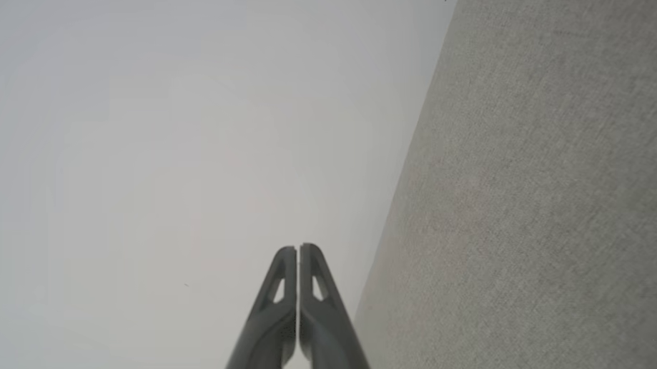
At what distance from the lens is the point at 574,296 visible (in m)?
0.174

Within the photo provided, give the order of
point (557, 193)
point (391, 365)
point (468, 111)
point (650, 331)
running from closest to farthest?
point (650, 331)
point (557, 193)
point (468, 111)
point (391, 365)

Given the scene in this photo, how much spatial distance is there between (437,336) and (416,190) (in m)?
0.144

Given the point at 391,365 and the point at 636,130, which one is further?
the point at 391,365

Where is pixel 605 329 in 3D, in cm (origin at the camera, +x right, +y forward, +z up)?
(11.9, 15.8, -6.3)

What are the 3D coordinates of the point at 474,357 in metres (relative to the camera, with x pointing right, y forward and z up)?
(0.098, 0.242, -0.116)

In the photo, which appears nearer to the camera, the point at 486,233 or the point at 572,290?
the point at 572,290

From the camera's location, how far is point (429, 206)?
1.106 feet

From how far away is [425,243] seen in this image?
336 mm

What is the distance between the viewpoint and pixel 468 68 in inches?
11.94

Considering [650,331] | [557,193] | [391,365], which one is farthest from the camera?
[391,365]

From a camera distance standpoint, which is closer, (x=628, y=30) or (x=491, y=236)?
(x=628, y=30)

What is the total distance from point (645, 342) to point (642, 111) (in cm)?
9.2

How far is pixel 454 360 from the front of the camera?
10.43 inches

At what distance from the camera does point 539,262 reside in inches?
7.78

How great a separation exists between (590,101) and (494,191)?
0.080 meters

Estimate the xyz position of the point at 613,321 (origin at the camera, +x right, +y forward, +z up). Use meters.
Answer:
(0.120, 0.155, -0.058)

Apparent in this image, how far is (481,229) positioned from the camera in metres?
0.251

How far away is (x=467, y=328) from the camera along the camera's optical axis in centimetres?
25.3

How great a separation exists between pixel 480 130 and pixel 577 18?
9.2 cm

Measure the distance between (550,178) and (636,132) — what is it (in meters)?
0.047

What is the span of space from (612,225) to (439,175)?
6.76 inches

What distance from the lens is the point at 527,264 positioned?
0.205 m
